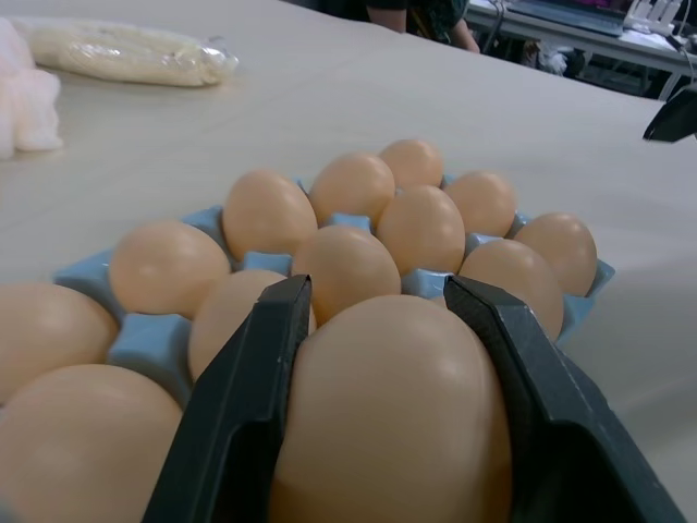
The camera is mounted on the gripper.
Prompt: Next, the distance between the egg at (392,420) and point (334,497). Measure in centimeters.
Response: Somewhere around 1.3 centimetres.

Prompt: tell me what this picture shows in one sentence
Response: a dark two-fingered gripper is holding a tan egg in front of a blue tray full of similar eggs on a pale table.

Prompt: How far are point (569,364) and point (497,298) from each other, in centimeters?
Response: Around 1.9 centimetres, point to point.

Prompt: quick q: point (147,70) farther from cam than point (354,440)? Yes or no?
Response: Yes

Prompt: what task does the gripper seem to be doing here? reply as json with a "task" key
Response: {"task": "picking up or placing an egg at a tray of eggs"}

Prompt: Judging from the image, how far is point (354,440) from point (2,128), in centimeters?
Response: My estimate is 28.9 centimetres.

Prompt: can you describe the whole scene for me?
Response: a black gripper holds a brownish egg close to the camera, with a blue tray of more eggs behind it on a pale tabletop. a long pale item in clear plastic and something soft and pinkish-white sit at the upper left. in the background there's part of a person and another desk with a laptop on it.

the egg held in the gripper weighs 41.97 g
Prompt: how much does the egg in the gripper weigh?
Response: 41.97 g

